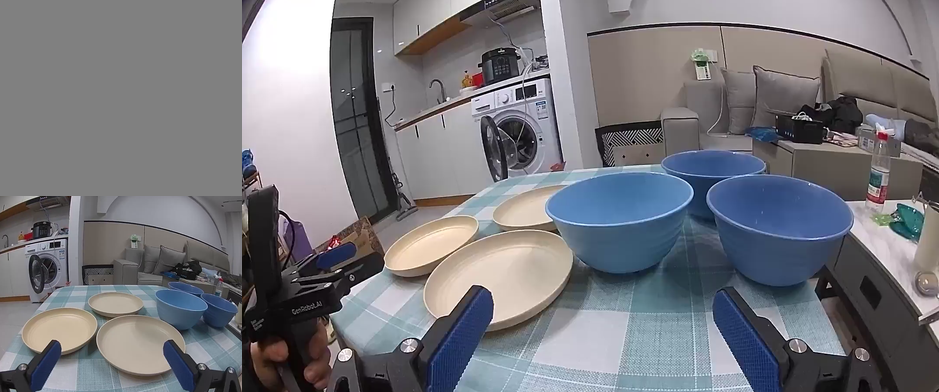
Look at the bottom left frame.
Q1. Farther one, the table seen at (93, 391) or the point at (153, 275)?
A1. the point at (153, 275)

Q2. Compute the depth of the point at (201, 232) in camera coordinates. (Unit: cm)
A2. 211.7 cm

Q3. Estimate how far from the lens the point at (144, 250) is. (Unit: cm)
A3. 193.0 cm

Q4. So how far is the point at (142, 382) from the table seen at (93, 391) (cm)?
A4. 8.3 cm

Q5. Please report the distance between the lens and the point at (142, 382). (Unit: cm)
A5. 16.4 cm

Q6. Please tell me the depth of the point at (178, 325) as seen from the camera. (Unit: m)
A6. 0.284 m

